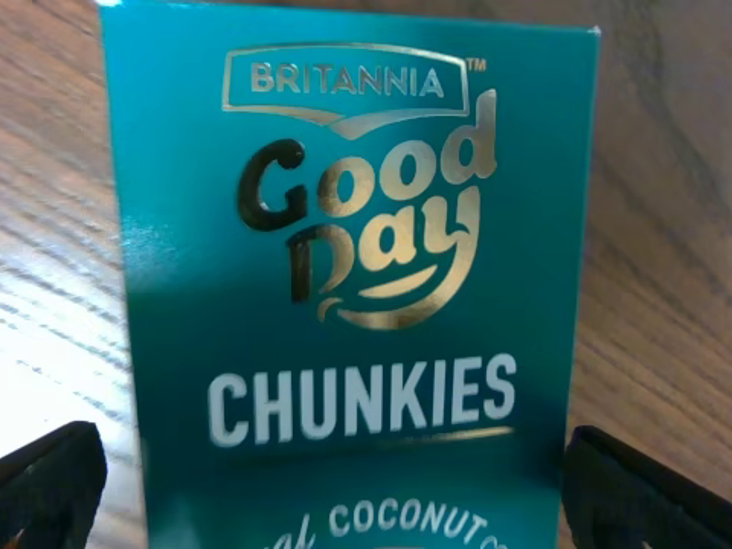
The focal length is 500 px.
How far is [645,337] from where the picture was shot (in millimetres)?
147

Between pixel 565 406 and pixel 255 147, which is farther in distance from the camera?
pixel 565 406

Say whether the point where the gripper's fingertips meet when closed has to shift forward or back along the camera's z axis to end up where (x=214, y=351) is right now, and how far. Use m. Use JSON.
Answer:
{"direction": "back", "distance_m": 0.019}

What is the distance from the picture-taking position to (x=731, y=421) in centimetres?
15.9

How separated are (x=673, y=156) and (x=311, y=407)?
4.74 inches

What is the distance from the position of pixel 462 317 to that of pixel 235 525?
0.05 metres

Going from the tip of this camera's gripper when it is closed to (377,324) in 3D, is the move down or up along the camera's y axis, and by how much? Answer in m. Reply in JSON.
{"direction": "up", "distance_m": 0.026}

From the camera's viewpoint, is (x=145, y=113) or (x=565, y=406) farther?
(x=565, y=406)

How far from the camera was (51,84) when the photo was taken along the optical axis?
0.331 ft

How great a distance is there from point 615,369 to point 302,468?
0.10 m

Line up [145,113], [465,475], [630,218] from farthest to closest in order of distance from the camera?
1. [630,218]
2. [465,475]
3. [145,113]

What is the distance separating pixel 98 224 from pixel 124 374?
0.04 meters

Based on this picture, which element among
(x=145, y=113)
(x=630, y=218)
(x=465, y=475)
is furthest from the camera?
(x=630, y=218)

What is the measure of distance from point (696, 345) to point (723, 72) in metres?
0.08

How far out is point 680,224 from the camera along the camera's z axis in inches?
5.61

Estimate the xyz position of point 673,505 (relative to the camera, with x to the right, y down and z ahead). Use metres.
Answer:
(0.041, 0.031, 0.069)

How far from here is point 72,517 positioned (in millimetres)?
82

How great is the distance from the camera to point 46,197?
10.4 cm

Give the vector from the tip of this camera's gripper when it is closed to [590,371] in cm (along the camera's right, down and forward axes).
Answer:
(7.1, -0.6, 4.9)

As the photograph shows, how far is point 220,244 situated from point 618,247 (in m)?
0.11

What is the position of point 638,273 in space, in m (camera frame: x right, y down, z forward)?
(0.075, 0.000, 0.142)

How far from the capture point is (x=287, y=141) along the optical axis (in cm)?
7.4

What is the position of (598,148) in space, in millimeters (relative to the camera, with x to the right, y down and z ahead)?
(60, -33, 133)

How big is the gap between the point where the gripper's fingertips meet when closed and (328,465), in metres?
0.01

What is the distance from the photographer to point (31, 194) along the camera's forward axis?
0.10 m

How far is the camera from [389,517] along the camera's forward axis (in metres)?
0.09

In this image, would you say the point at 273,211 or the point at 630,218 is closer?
the point at 273,211
